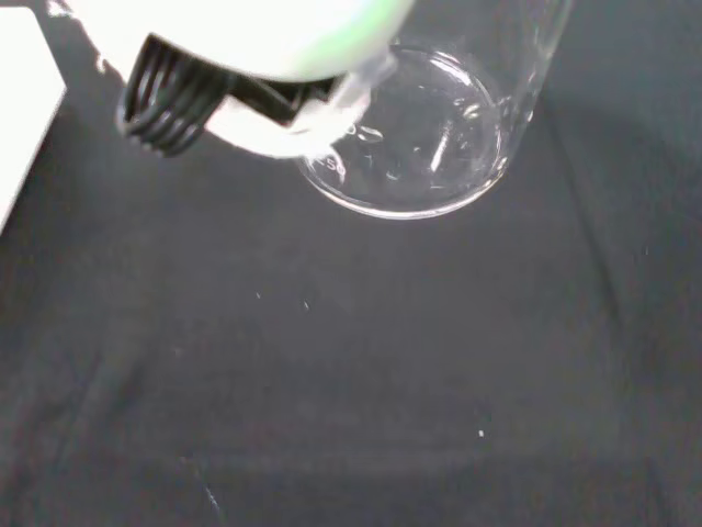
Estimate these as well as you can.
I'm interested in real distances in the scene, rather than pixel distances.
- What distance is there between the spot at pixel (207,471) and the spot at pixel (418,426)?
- approx. 7.9 cm
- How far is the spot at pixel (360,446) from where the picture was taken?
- approx. 24.9 cm
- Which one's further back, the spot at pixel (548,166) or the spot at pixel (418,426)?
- the spot at pixel (548,166)
